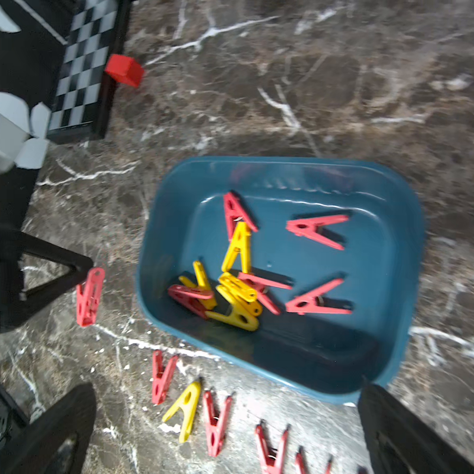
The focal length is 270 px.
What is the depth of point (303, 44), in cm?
31.1
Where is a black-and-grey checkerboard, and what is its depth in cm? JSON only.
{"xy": [83, 74], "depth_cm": 47.4}
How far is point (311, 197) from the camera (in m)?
0.270
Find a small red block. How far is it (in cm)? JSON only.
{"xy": [125, 69], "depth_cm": 42.0}
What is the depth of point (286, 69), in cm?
31.5
